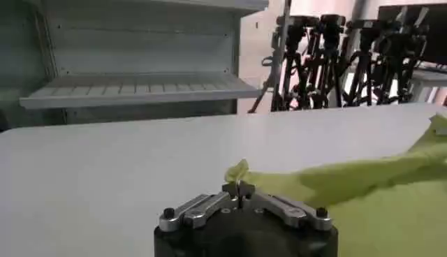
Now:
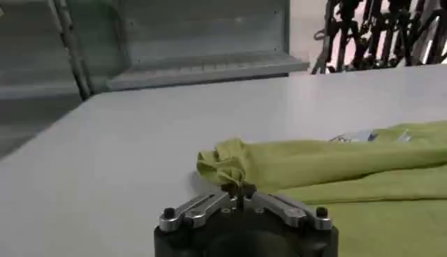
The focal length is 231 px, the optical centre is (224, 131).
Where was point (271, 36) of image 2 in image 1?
[220, 58]
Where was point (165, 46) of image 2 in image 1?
[102, 57]
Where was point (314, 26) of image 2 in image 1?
[262, 53]
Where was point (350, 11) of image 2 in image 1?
[294, 43]
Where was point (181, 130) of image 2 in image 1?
[144, 204]
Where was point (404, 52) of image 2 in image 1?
[334, 82]
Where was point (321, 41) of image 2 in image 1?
[268, 68]
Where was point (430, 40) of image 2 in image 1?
[352, 74]
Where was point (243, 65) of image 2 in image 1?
[194, 87]
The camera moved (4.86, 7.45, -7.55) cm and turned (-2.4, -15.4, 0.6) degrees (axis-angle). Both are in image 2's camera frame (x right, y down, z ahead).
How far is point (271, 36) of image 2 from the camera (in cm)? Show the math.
Same point in image 1: (220, 58)
Lens distortion: small
Without the rotation = (220, 58) rotated by (2.4, 15.4, -0.6) degrees = (283, 44)
Disparity in x = 283 - 271 = 12 px
Pixels from centre = 283 - 224 = 59 px
Depth = (focal length * move right - pixels from centre * move ahead) / disparity = (231 * 4.86 - 59 * (-7.55)) / 12 = (1122.66 - (-445.45)) / 12 = 1568.11 / 12 = 130.7 cm
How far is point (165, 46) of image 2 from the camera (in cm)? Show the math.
Same point in image 1: (102, 57)
Lens distortion: small
Without the rotation = (102, 57) rotated by (2.4, 15.4, -0.6) degrees = (171, 55)
Disparity in y = 55 - 46 = 9 px, too small to triangulate
Depth by eye: about 128.4 cm
